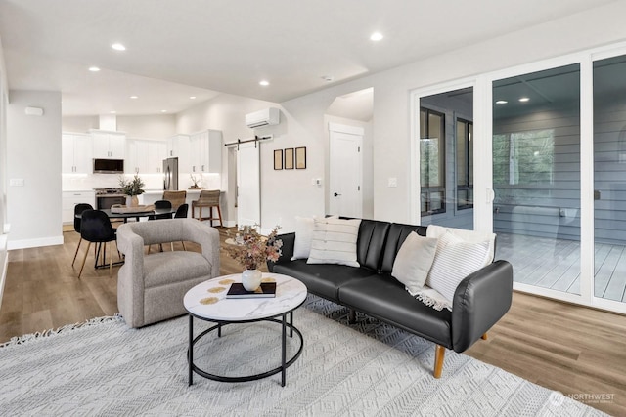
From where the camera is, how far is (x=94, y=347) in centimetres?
230

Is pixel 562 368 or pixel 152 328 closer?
pixel 562 368

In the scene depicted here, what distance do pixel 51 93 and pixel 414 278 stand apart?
22.8 ft

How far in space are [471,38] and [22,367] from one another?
4.64m

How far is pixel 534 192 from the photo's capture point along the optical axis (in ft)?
10.9

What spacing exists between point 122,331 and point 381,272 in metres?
2.11

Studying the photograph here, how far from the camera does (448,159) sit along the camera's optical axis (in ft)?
13.0

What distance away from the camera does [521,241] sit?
3.48 m

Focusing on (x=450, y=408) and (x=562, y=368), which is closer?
(x=450, y=408)

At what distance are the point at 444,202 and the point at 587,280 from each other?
1.56 metres

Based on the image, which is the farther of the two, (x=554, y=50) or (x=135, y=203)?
(x=135, y=203)

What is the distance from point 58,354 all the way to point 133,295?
554 millimetres

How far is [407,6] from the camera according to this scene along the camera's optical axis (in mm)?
2791

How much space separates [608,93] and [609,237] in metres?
1.28

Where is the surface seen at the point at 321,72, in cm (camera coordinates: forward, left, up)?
(444, -11, 184)

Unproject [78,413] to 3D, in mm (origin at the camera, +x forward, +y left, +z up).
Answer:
(1650, 1179, -1033)

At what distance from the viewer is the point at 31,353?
7.27 ft

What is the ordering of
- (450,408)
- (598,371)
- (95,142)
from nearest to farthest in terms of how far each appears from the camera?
1. (450,408)
2. (598,371)
3. (95,142)

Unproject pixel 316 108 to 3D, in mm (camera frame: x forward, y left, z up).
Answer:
(5449, -57, 1657)

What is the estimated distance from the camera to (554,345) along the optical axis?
2322 millimetres

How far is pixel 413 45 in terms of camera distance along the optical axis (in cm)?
358

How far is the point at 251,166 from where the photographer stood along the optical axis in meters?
7.03

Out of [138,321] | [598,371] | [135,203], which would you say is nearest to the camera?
[598,371]
